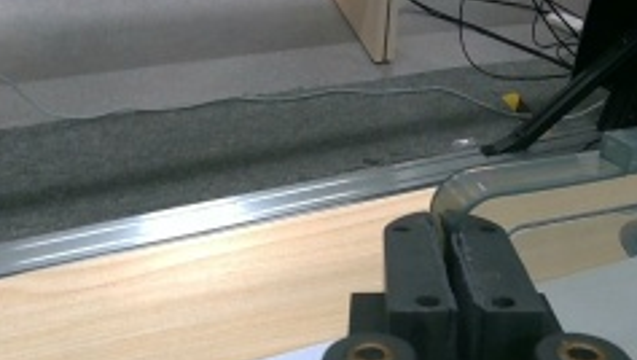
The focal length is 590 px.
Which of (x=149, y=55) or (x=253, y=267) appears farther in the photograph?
(x=149, y=55)

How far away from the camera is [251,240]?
0.329m

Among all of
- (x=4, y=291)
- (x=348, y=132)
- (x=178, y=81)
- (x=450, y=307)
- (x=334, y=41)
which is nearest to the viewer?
(x=450, y=307)

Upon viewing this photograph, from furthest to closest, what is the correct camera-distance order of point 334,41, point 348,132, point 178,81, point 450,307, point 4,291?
point 334,41 > point 178,81 > point 348,132 > point 4,291 > point 450,307

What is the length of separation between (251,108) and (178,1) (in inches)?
25.27

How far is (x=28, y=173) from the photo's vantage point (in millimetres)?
1337

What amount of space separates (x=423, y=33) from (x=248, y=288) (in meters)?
1.653

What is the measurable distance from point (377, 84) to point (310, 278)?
1.359 meters

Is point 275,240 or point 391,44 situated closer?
point 275,240

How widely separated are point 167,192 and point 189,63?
519mm

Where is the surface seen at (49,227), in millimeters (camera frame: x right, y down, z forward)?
(-526, 96, 1224)

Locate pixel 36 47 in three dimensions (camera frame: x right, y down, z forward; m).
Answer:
(-0.762, -0.359, 1.729)

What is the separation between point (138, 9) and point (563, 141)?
4.366 feet

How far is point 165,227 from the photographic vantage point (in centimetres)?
107.4

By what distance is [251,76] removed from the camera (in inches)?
64.65

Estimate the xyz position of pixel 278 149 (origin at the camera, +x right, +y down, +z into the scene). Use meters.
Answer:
(-0.090, -0.071, 1.416)

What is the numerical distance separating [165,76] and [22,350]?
141.9cm

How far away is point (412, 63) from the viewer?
5.611ft

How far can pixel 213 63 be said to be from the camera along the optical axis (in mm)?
1691

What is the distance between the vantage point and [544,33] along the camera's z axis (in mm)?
1823

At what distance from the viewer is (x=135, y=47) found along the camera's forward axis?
1.745m

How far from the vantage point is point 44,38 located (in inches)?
69.41

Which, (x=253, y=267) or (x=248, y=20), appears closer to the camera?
(x=253, y=267)
